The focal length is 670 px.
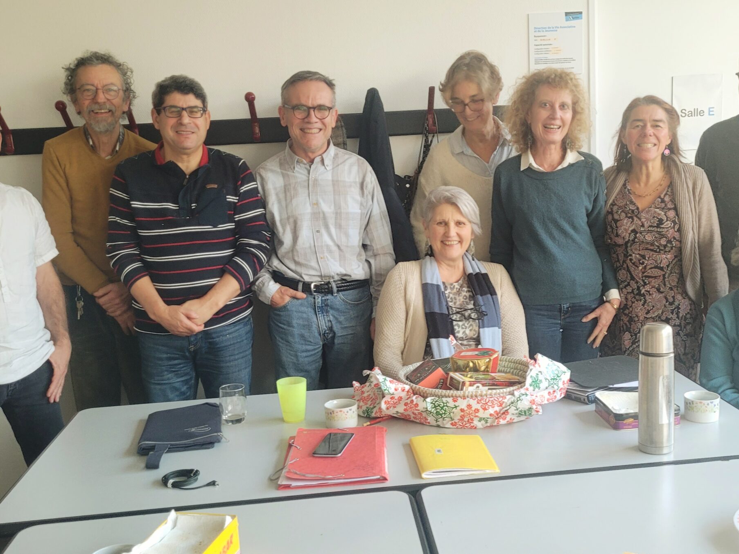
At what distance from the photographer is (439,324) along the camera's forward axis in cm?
216

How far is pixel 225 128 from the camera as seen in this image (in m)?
2.80

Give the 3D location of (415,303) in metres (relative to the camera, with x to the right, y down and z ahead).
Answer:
(0.15, 0.09, 2.22)

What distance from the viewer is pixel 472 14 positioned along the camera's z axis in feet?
9.28

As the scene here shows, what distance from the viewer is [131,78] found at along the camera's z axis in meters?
2.70

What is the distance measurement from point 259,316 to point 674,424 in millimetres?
1817

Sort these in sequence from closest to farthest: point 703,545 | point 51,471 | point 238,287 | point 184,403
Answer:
1. point 703,545
2. point 51,471
3. point 184,403
4. point 238,287

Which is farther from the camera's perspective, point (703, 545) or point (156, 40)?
point (156, 40)

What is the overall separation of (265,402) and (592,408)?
0.87 metres

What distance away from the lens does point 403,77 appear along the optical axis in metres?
2.84

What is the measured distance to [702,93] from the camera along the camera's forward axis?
2.91 metres

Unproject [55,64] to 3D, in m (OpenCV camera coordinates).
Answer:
(-1.27, -0.86, 2.75)

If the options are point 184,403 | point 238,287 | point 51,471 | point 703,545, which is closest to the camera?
point 703,545

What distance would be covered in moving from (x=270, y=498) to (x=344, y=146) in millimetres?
1786

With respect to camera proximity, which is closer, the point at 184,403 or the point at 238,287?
the point at 184,403

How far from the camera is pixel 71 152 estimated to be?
8.34ft

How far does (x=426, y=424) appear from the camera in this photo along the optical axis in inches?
64.2

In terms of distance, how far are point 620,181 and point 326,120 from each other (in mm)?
1102

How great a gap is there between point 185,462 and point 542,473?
2.53ft

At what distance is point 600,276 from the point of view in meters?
2.44

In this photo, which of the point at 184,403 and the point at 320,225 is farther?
the point at 320,225

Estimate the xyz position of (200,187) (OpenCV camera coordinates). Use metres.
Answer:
(-0.58, -0.31, 2.33)

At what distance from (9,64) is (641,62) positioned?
8.64 feet
